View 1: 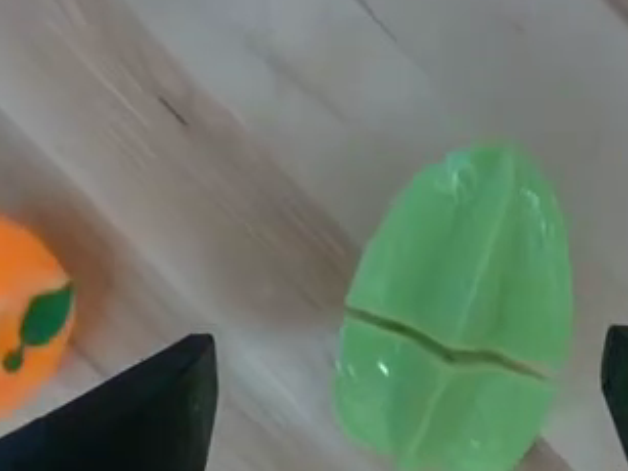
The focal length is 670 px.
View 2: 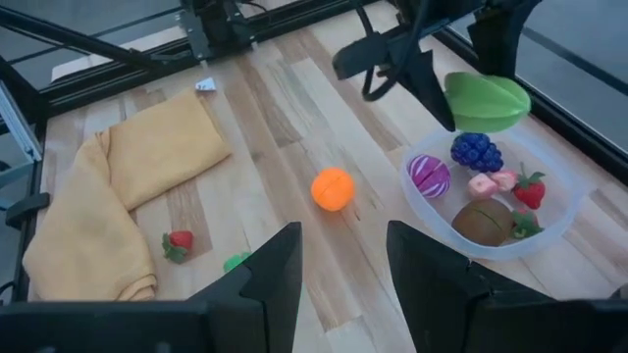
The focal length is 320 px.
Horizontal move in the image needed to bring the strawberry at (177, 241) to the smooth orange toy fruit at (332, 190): right.
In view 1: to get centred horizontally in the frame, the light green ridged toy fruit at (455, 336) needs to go left.
